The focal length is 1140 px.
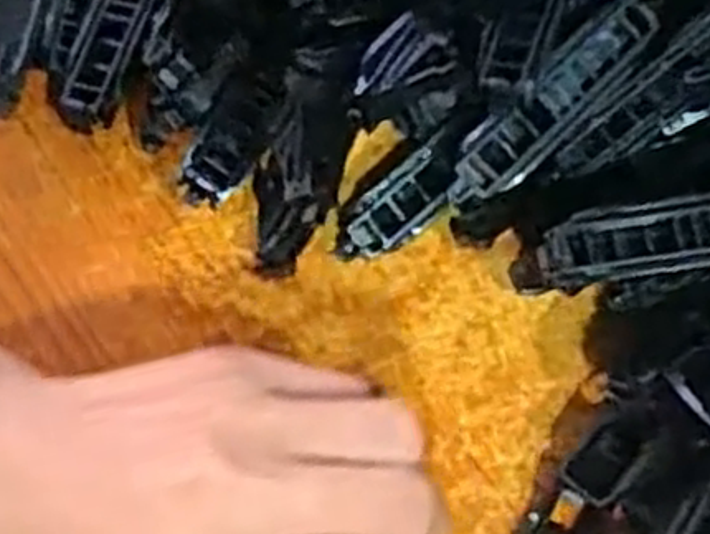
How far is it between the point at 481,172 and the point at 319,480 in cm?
11.8

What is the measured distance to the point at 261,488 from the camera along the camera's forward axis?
0.242 metres

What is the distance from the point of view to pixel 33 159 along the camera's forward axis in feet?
1.143

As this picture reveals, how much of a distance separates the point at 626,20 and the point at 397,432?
152mm

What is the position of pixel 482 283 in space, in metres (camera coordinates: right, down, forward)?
(0.039, 0.005, 0.348)

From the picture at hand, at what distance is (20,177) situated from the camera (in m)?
0.346

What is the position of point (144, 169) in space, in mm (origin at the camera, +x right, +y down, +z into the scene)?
(-65, -30, 352)

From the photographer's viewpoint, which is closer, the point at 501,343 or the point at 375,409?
the point at 375,409

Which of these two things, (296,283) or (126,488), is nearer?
(126,488)

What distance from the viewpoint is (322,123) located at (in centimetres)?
32.4

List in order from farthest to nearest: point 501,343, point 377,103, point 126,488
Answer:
point 501,343, point 377,103, point 126,488

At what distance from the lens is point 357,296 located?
34.5 centimetres

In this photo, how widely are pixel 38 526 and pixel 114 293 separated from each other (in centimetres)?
10.4

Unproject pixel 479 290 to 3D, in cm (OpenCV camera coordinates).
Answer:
(3.8, 0.7, 34.8)

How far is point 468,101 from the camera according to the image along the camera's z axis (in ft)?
1.107

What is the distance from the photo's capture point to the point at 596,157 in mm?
344

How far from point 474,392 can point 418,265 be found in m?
0.043

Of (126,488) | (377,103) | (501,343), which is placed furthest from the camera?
(501,343)

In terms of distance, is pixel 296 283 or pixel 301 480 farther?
pixel 296 283

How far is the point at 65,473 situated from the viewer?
25.0 cm

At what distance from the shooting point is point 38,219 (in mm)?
343

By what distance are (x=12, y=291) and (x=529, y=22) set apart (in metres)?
0.170

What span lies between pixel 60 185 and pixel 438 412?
0.134 meters
